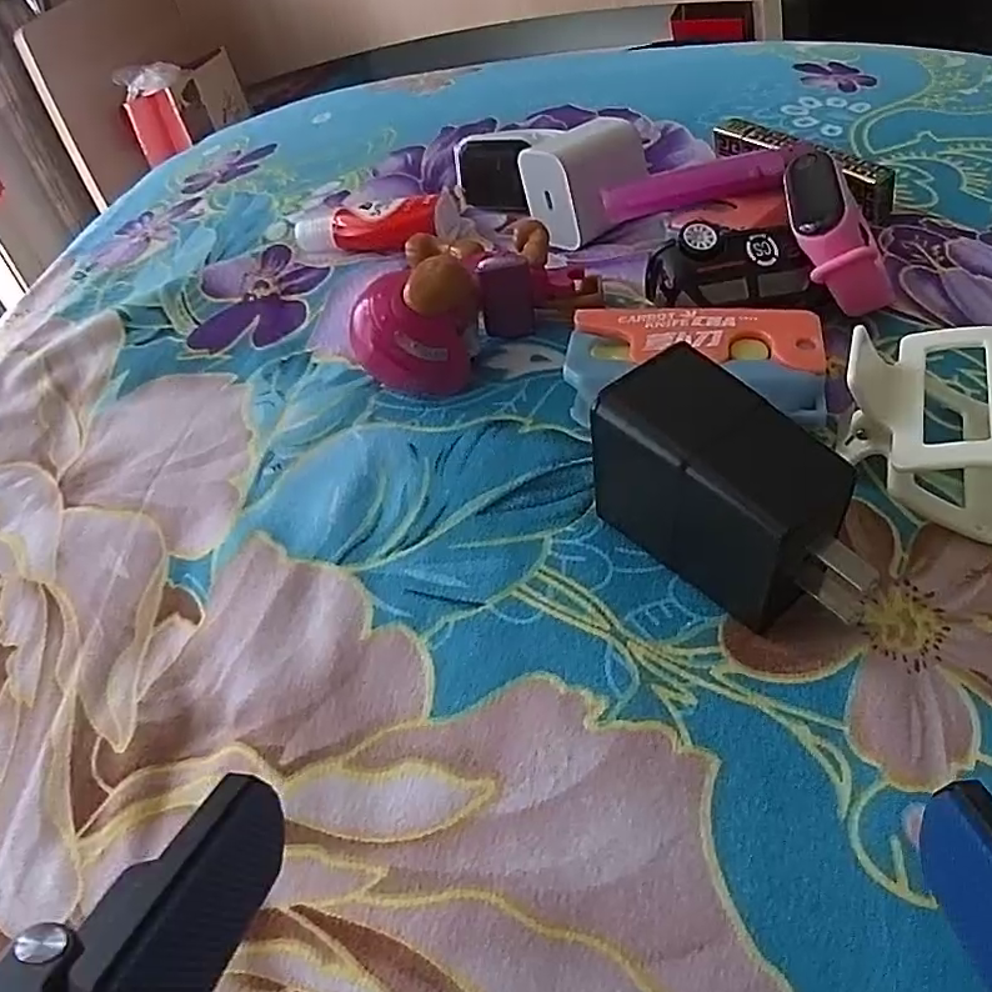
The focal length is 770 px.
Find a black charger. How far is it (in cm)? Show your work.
Position in the image: (717, 484)
Edge pixels: (600, 398), (867, 594)
Size in the image = √((867 − 600)² + (594 − 398)²) = 331 px
Real size ≈ 6.8 cm
Depth = focal length × real size / size in the image = 770 × 6.8 / 331 = 15.8 cm
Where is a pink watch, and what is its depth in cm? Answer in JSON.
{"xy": [828, 225], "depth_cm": 19.6}
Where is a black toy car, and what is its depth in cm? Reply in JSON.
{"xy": [710, 264], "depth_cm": 21.2}
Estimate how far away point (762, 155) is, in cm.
24.3
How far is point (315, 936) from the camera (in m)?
0.139
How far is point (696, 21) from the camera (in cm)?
120.1
